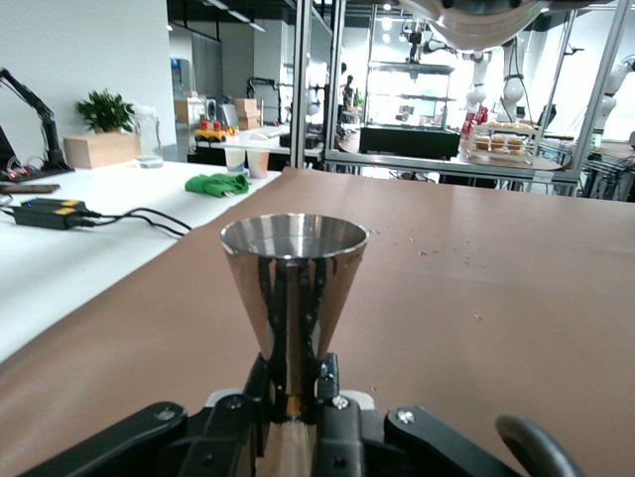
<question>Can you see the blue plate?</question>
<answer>No</answer>
